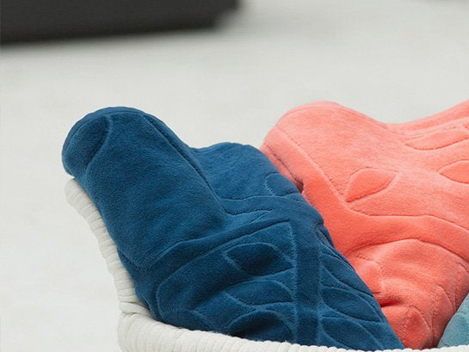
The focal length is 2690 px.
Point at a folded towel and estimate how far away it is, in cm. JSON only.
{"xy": [220, 236], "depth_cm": 215.9}
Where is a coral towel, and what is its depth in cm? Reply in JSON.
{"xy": [407, 199], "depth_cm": 229.5}
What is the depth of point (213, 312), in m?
2.135
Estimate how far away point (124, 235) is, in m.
2.148
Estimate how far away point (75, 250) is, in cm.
333.9
